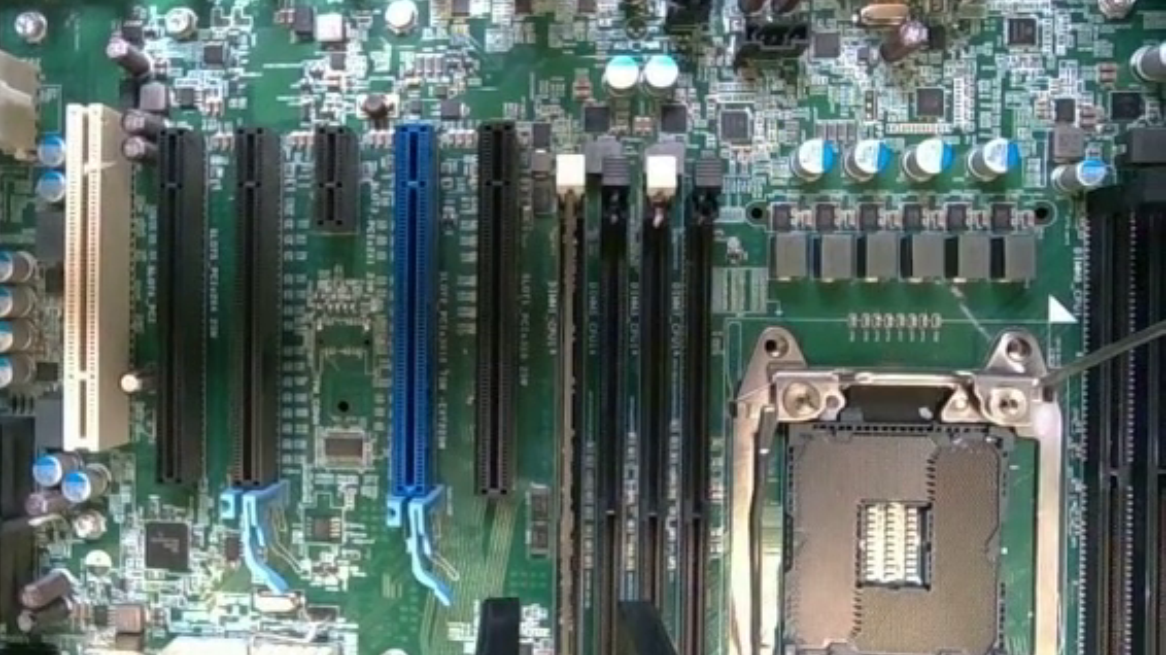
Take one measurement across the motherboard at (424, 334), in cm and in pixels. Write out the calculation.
Physical size ≈ 27.0 cm
Endpoints: (4, 350), (1089, 311)
Apparent size = √((1089 − 4)² + (350 − 311)²) = 1086 px
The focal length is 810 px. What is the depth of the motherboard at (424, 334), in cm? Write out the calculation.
Depth = focal length × physical size / apparent size = 810 × 27.0 / 1086 = 20.1 cm
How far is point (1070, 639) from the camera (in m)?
0.191
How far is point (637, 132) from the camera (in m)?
0.201
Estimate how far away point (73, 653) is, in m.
0.214
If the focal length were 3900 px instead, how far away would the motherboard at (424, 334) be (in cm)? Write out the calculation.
Depth = focal length × physical size / apparent size = 3900 × 27.0 / 1086 = 97.0 cm
